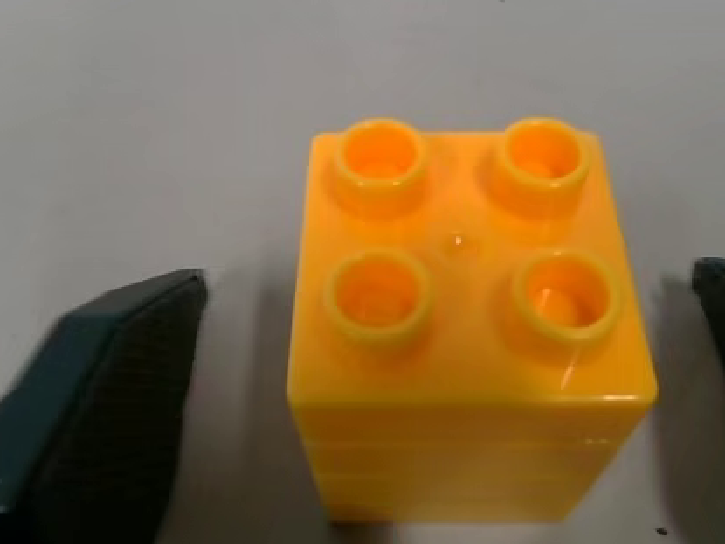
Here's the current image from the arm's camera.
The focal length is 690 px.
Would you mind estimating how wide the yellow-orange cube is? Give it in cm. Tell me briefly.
Best guess: 3.3 cm.
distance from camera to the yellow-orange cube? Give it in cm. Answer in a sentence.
Its depth is about 6.5 cm.
